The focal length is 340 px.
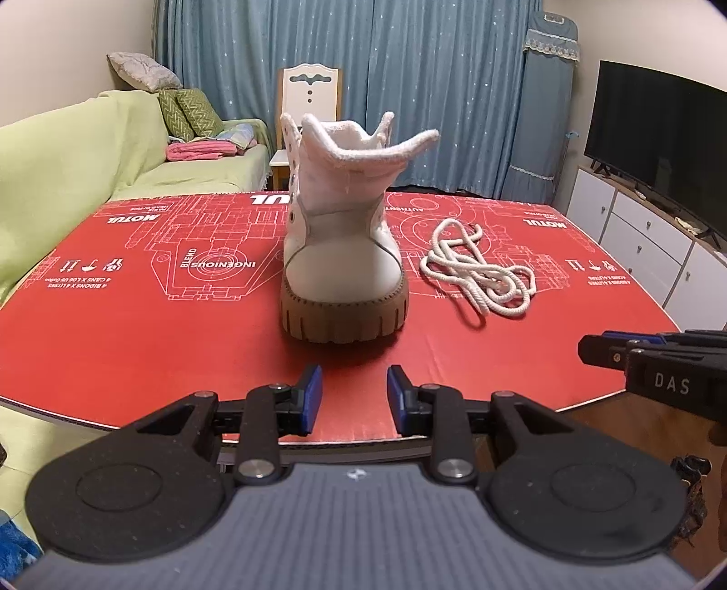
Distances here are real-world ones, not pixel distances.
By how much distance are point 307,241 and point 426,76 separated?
2477 millimetres

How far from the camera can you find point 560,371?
241mm

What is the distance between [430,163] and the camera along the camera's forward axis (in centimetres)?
251.3

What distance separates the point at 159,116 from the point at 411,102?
1.72m

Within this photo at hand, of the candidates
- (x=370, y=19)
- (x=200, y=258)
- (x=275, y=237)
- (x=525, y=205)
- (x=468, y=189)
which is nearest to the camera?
(x=200, y=258)

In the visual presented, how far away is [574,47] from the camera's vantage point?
1529 mm

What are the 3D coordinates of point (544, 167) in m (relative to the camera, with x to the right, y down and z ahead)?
(1.419, -0.910, 2.140)

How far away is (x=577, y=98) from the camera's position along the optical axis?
5.961ft

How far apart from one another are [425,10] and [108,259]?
258.2 centimetres

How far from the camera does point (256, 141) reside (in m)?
2.05

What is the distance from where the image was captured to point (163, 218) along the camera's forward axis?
410 millimetres

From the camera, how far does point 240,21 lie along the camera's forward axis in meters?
1.67

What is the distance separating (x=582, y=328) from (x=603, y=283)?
126 mm

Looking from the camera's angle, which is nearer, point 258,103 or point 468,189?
point 258,103

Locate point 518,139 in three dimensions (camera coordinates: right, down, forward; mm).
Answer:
(1254, -1152, 2212)

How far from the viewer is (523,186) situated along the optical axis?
230.5cm

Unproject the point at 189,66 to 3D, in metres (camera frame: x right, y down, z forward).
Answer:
(-1.161, -1.560, 1.781)

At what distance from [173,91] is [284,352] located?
2011 millimetres

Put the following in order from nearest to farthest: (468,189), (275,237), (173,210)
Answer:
(275,237)
(173,210)
(468,189)

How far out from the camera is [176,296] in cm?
28.3

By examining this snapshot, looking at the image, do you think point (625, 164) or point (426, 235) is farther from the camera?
point (625, 164)

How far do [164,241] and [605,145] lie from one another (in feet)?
7.71

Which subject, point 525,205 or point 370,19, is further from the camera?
point 370,19
